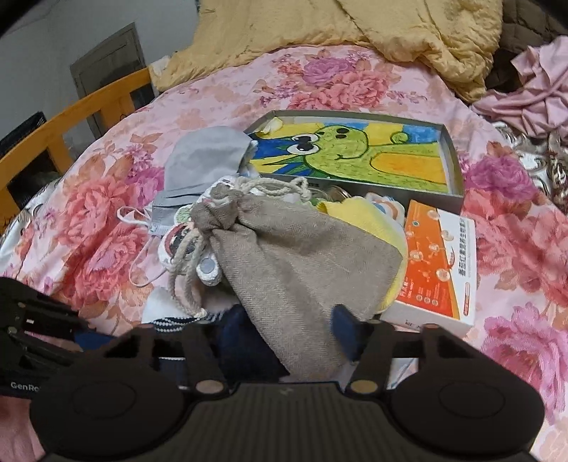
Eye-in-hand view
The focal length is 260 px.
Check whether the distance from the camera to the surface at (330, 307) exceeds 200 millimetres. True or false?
false
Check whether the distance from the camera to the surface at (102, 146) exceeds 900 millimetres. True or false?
false
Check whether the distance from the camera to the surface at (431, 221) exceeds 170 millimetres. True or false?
true
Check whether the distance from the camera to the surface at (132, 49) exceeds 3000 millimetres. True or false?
false
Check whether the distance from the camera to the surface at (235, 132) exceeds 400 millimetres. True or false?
false
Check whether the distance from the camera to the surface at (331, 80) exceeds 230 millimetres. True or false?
true
